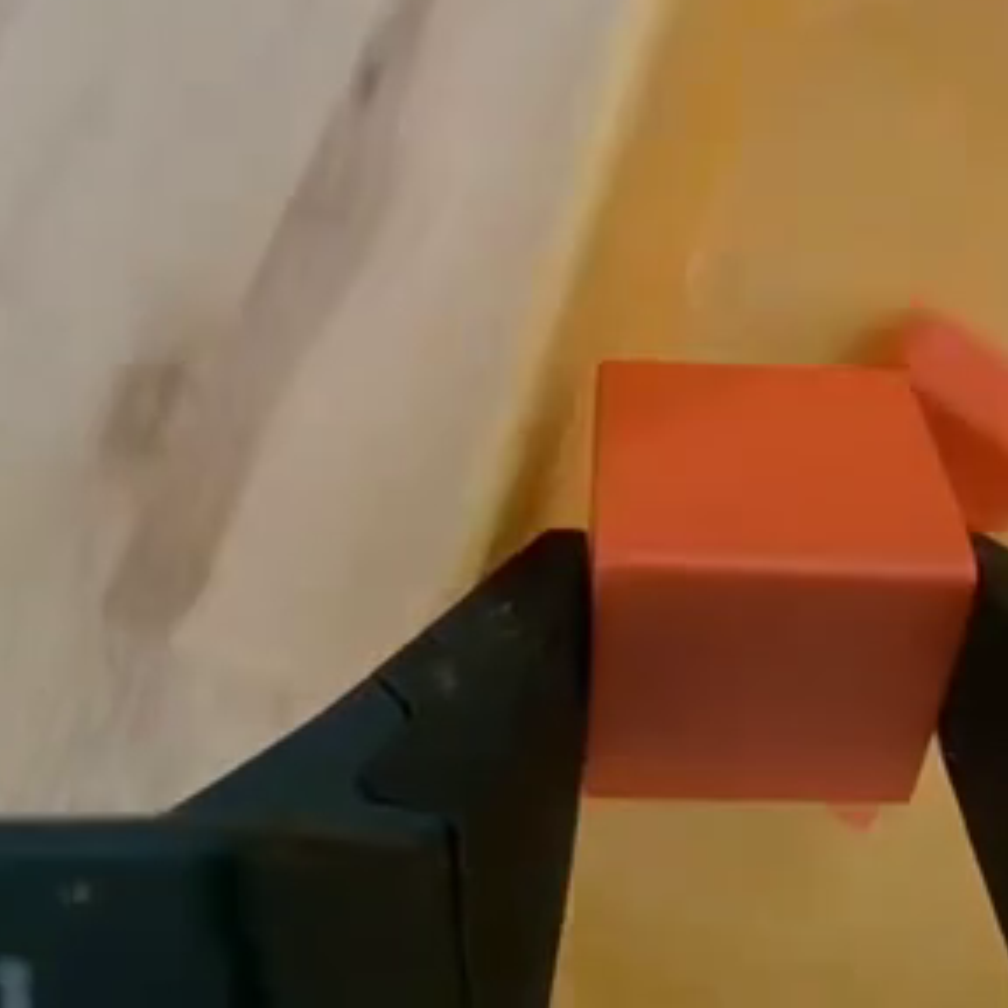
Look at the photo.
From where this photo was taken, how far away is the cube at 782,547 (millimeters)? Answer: Roughly 88 millimetres
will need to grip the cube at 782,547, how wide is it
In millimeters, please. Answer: Roughly 29 millimetres
